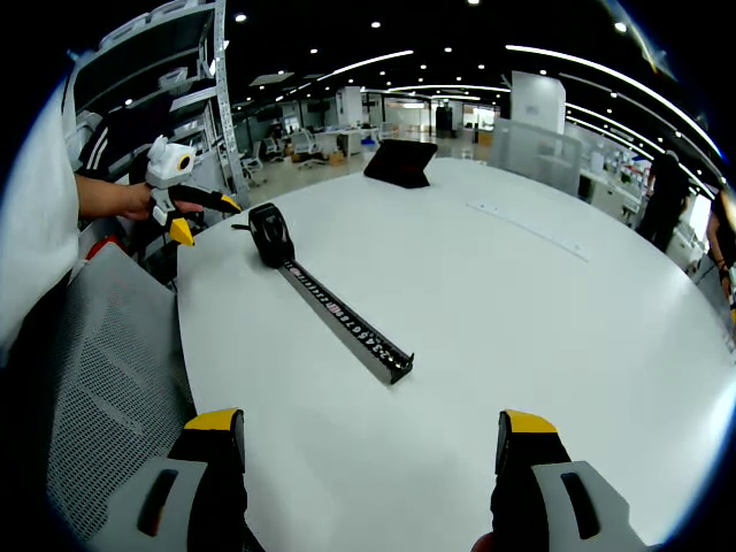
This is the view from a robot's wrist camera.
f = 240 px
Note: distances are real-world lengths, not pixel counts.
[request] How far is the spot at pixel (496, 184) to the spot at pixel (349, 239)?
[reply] Roughly 53.2 cm in a straight line.
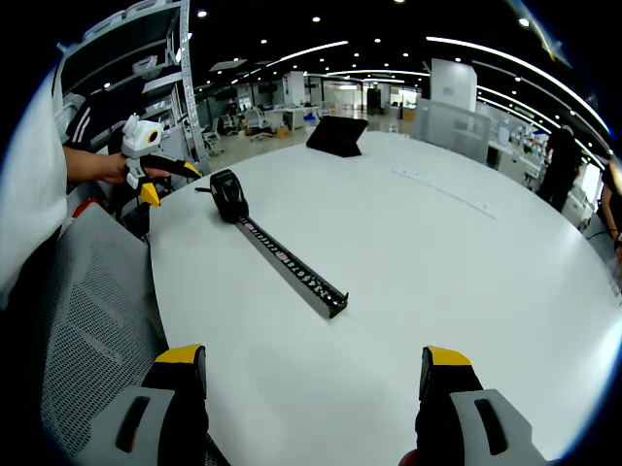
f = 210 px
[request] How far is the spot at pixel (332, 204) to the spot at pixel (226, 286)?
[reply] Roughly 22.8 cm in a straight line.
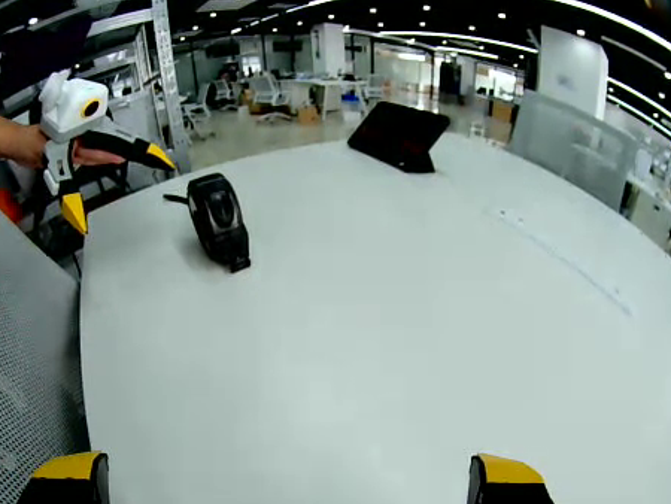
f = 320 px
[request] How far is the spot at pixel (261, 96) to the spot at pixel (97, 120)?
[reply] Roughly 474.7 cm in a straight line.
